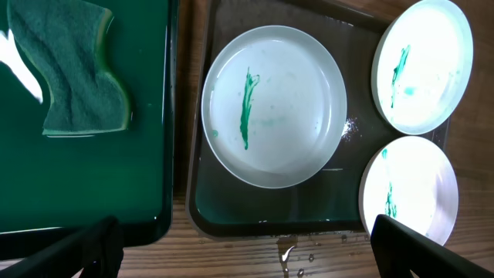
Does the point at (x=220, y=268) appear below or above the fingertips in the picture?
below
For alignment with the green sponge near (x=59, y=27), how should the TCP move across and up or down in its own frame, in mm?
left by 152 millimeters, then up by 66 millimeters
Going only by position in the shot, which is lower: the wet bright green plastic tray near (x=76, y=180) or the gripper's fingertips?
the gripper's fingertips
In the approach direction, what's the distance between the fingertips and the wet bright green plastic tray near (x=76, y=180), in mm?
about 128 millimeters
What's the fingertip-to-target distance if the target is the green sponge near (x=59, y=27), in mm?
about 223 millimeters
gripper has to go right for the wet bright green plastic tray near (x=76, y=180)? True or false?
false
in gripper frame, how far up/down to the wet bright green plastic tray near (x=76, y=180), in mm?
down by 69 millimeters
